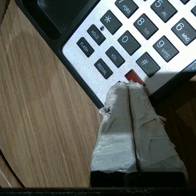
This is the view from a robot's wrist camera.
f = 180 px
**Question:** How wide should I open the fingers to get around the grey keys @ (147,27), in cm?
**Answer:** approx. 1.0 cm

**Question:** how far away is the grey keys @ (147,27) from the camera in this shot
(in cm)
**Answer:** approx. 11.8 cm

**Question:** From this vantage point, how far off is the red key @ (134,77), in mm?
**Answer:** approx. 126 mm

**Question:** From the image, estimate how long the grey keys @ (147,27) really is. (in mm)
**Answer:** approx. 15 mm

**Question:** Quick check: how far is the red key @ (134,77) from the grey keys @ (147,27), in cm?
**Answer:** approx. 3.5 cm

